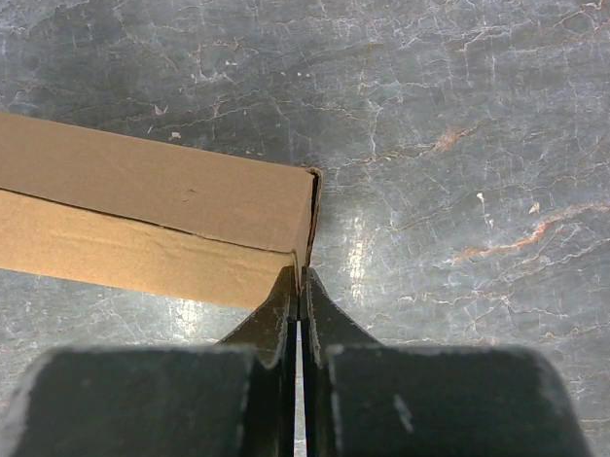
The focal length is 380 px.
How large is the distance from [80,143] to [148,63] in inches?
7.70

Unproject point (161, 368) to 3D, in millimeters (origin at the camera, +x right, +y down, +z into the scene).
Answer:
(-12, 12, 33)

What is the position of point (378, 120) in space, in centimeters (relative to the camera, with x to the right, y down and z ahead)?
(6.2, -9.1, 31.9)

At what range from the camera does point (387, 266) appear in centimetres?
33.8

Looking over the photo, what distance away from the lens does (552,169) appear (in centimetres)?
31.9

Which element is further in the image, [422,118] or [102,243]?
[422,118]

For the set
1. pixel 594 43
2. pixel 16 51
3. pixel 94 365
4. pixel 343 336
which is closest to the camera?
pixel 94 365

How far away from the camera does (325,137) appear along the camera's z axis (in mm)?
323

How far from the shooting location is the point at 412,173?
0.324 metres

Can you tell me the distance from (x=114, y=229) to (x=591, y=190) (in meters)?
0.362

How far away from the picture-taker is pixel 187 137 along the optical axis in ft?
1.076

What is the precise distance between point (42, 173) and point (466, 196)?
0.300m

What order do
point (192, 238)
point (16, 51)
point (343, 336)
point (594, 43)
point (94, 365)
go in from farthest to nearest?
point (16, 51)
point (594, 43)
point (192, 238)
point (343, 336)
point (94, 365)

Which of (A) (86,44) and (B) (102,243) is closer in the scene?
(B) (102,243)

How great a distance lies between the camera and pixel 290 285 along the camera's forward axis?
125 millimetres

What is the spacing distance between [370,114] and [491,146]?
106mm

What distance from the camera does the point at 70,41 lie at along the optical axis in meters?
0.320

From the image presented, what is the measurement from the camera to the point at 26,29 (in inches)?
12.59

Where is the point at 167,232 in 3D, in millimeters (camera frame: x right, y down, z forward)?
(-52, 2, 144)

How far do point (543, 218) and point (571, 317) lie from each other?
95 millimetres

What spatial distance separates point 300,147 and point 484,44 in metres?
0.171

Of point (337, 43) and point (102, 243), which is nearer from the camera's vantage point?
point (102, 243)

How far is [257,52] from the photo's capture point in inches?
12.39
